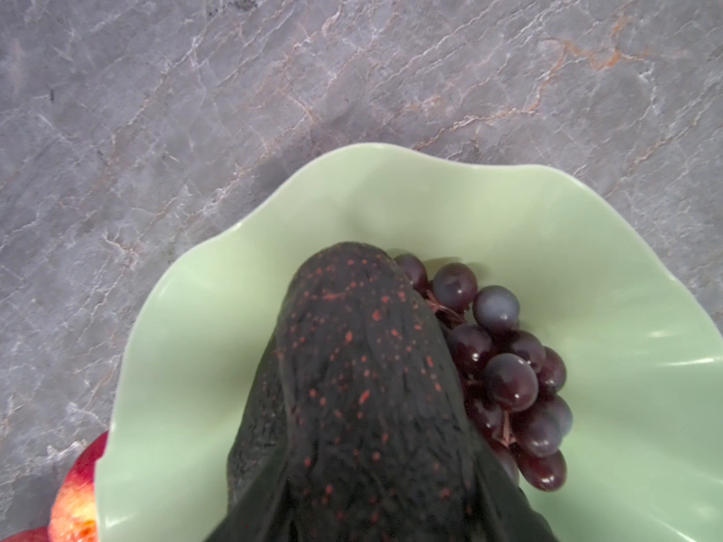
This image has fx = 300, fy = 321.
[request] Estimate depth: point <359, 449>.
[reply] 6.4 centimeters
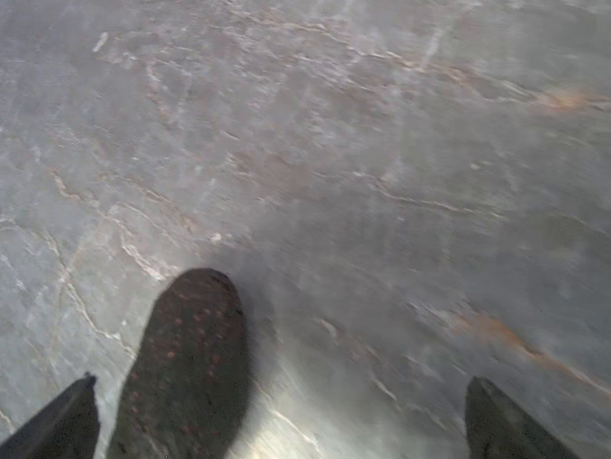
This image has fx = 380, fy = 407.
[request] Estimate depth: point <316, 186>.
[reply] 19.0 centimeters
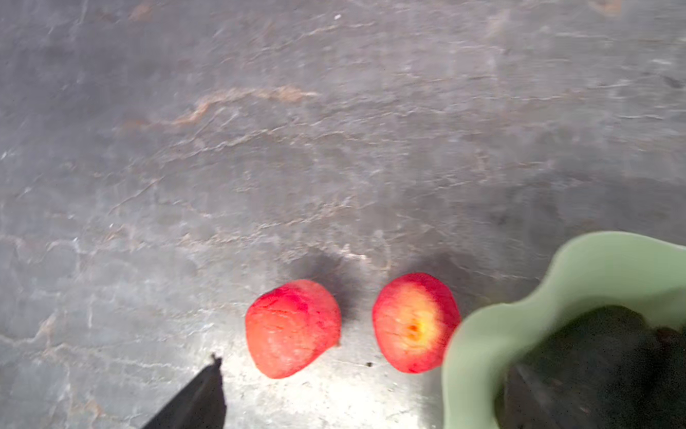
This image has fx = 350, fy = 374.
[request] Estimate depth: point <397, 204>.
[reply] 24.4 centimeters
